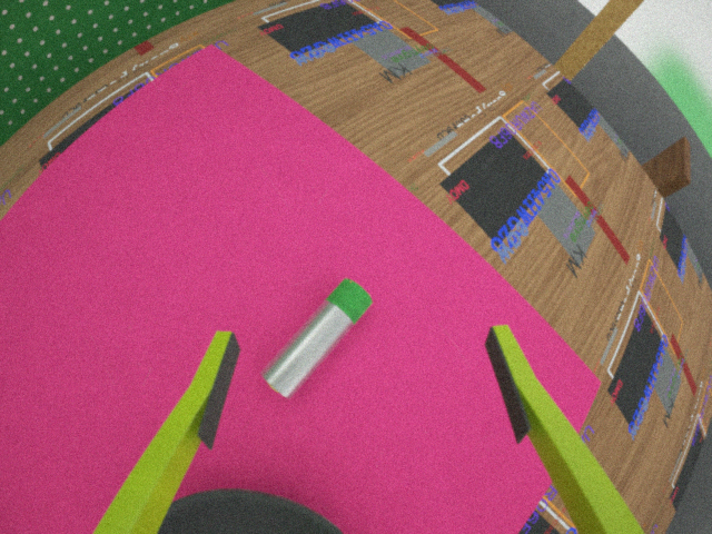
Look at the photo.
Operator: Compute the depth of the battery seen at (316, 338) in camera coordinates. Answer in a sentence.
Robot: The battery seen at (316, 338) sits 6.5 inches from the camera.
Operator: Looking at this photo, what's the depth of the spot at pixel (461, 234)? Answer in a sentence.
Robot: The estimated depth of the spot at pixel (461, 234) from the camera is 9.0 inches.
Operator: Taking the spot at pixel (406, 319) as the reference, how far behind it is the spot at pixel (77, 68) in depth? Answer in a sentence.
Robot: The depth of the spot at pixel (77, 68) minus the depth of the spot at pixel (406, 319) comes out to 2.4 inches.
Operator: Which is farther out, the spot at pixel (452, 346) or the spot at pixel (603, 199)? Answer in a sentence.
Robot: Between the spot at pixel (452, 346) and the spot at pixel (603, 199), the one lying at greater depth is the spot at pixel (603, 199).
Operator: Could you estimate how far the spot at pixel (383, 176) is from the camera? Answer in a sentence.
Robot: The distance between the lens and the spot at pixel (383, 176) is 8.9 inches.
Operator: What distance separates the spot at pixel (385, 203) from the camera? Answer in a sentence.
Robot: The spot at pixel (385, 203) lies at roughly 8.7 inches from the camera.
